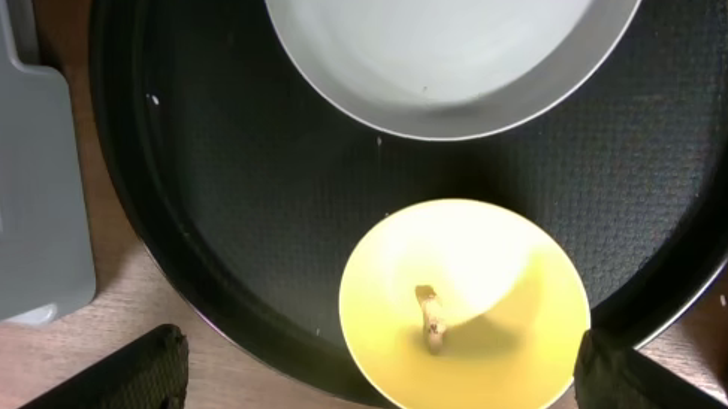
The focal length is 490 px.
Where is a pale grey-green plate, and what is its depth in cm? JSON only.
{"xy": [458, 12], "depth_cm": 25.0}
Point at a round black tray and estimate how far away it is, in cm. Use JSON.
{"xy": [712, 176], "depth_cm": 23.8}
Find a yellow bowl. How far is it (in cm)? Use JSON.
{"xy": [488, 357], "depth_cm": 27.0}
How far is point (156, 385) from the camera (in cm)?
8.3
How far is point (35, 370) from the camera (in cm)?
38.0
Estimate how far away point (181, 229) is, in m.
0.318
